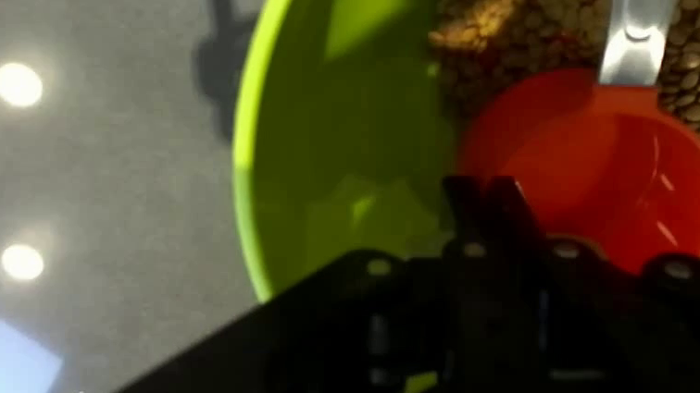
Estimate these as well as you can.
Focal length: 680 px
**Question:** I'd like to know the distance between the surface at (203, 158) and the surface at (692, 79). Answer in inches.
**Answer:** 5.9

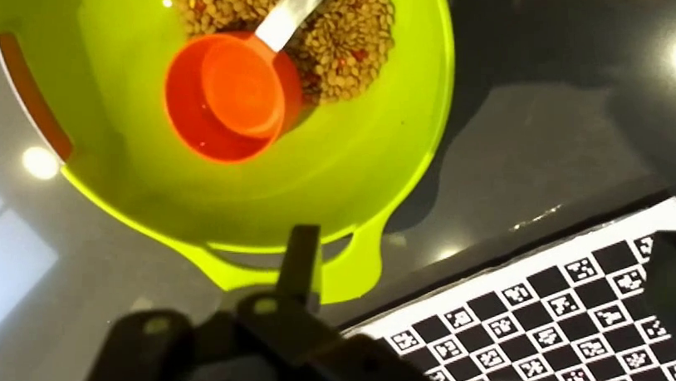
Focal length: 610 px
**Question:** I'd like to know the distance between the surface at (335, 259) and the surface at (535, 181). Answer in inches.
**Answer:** 5.1

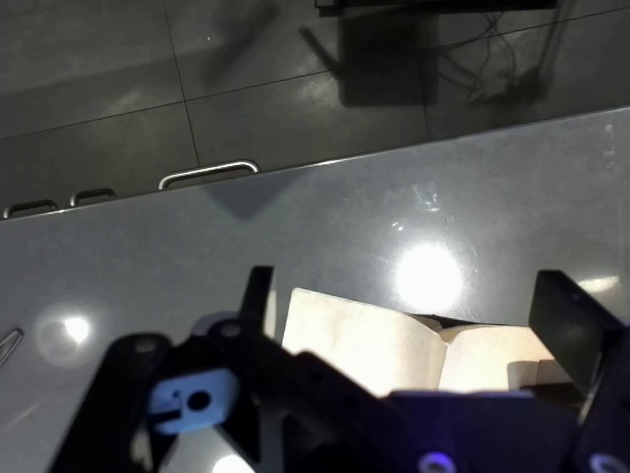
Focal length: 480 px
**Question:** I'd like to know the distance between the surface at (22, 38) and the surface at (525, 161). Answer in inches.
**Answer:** 50.4

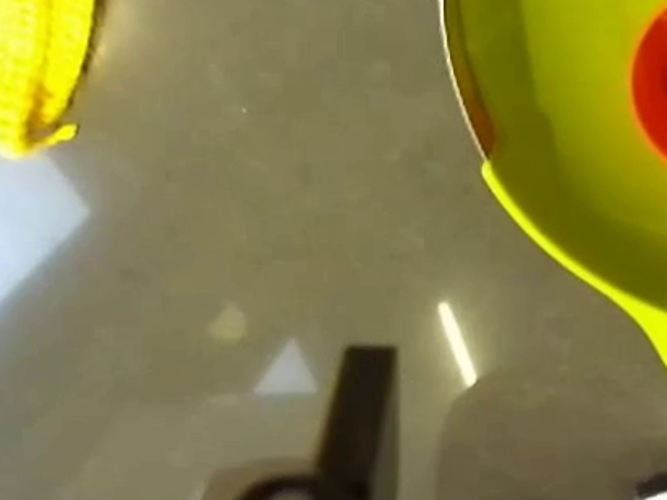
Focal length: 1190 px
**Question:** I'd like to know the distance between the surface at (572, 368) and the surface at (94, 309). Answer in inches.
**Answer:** 9.7

